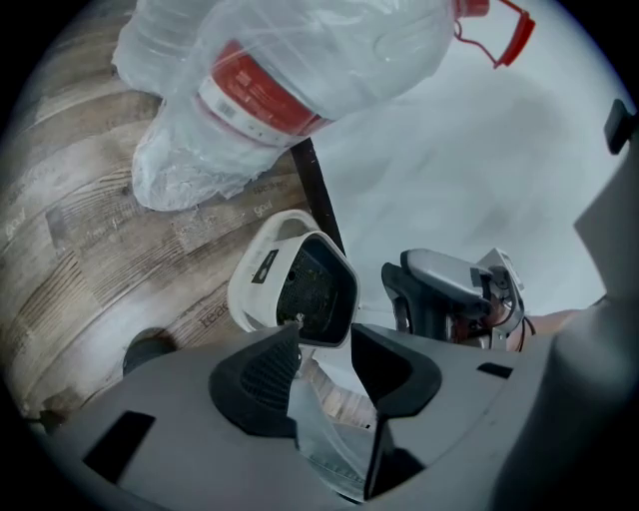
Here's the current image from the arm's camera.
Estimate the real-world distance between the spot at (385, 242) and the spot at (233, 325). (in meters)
about 0.463 meters
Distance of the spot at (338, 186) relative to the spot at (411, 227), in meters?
about 0.241 meters
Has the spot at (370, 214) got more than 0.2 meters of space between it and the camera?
yes
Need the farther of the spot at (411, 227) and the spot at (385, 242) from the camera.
the spot at (385, 242)
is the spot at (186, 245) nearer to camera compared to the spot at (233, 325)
yes
